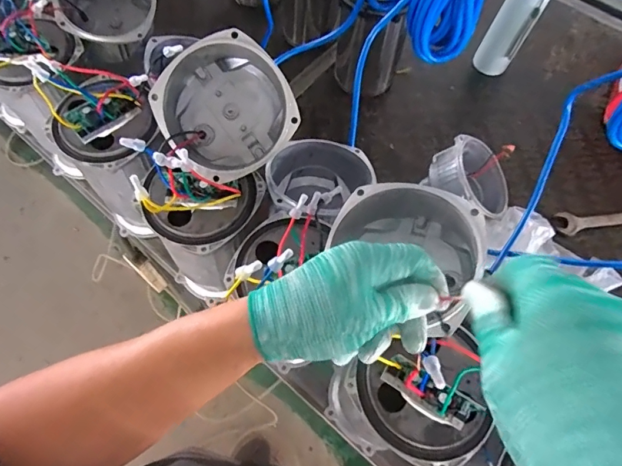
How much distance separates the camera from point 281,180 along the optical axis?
0.569m

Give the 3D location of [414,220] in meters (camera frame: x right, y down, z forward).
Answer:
(0.104, -0.013, 0.443)

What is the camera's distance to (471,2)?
456 millimetres

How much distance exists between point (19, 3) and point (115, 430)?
0.531 metres

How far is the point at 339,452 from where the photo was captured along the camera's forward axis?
131.8 cm

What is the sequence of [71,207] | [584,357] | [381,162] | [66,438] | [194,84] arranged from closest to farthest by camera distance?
[584,357], [66,438], [194,84], [381,162], [71,207]

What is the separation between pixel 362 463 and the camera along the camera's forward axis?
1.313m

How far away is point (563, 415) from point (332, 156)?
428mm

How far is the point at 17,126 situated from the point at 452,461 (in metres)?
0.875

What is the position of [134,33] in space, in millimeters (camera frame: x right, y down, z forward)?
(-253, -284, 578)

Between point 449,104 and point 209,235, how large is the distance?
2.053 ft

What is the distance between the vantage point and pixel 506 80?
0.883 m

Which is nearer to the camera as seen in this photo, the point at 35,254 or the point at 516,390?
the point at 516,390

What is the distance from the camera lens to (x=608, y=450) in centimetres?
17.6

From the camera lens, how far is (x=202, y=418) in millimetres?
1305

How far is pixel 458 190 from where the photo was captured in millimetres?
640

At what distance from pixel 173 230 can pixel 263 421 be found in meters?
1.051

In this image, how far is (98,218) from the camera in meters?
1.547

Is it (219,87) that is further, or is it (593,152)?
(593,152)

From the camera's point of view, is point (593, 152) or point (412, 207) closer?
point (412, 207)

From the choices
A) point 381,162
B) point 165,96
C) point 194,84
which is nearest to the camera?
point 165,96

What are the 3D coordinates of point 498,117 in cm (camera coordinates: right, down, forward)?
(36.1, -22.7, 85.2)

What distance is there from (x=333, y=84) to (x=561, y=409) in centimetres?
78.7
